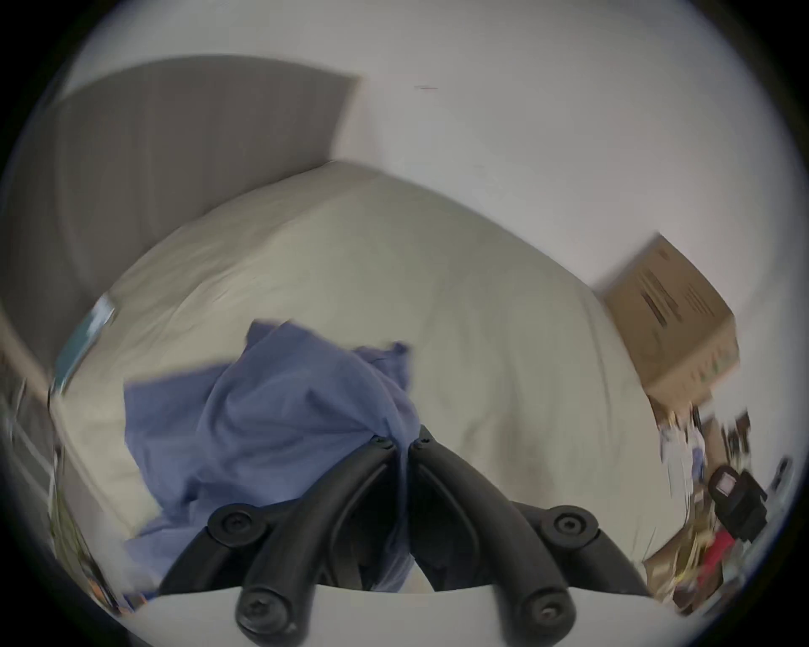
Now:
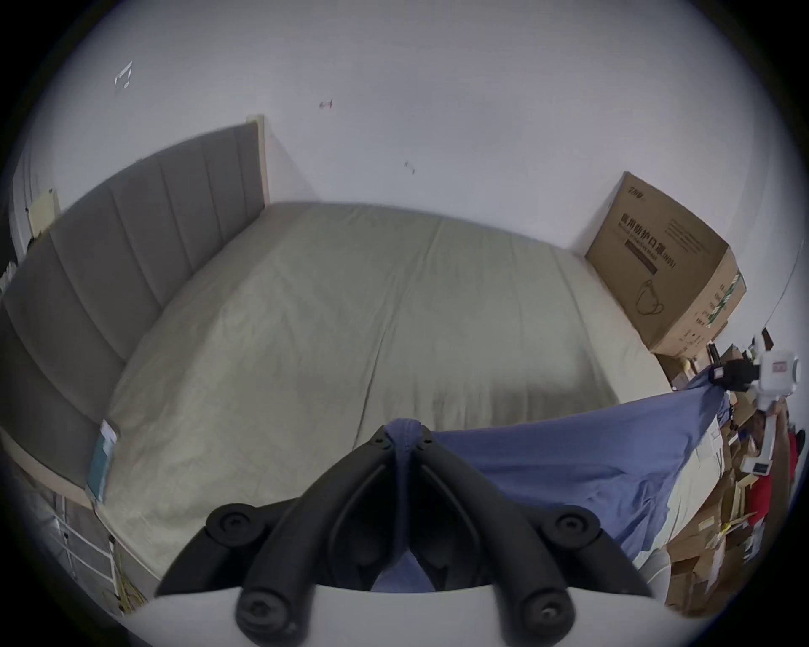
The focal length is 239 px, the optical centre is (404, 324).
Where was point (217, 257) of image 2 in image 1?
[280, 184]
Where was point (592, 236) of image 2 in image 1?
[614, 285]
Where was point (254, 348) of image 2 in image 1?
[316, 269]
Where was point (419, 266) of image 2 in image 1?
[475, 255]
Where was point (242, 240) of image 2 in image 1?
[307, 178]
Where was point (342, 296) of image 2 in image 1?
[408, 254]
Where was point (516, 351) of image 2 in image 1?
[548, 351]
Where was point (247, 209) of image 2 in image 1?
[317, 154]
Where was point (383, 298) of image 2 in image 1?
[445, 269]
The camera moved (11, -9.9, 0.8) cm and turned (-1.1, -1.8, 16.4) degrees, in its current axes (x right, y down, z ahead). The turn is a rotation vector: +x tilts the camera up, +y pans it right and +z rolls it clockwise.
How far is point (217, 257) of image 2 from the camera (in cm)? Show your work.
Same point in image 1: (280, 184)
Lens distortion: too large to triangulate
Depth by eye ≈ 53.9 cm
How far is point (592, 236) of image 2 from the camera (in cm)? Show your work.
Same point in image 1: (614, 285)
Lens distortion: too large to triangulate
Depth by eye ≈ 87.9 cm
